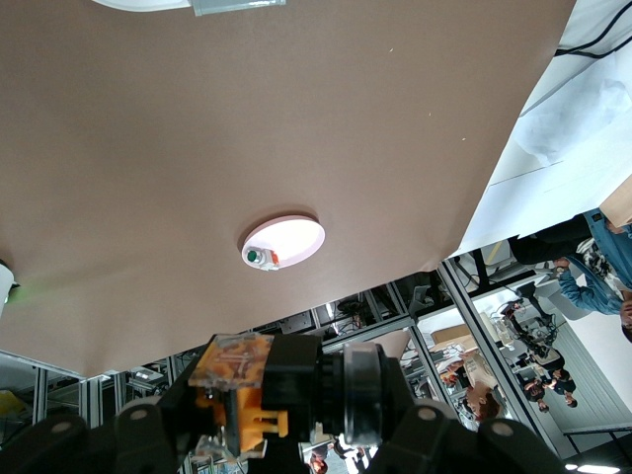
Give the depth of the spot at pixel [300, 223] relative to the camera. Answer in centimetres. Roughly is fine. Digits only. 77
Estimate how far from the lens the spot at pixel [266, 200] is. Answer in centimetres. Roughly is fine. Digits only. 70
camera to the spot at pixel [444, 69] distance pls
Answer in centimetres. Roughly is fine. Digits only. 57
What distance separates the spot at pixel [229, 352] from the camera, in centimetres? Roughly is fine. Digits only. 14
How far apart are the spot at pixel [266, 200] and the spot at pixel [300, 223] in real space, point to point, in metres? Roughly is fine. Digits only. 0.10
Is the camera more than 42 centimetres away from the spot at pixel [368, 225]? Yes.
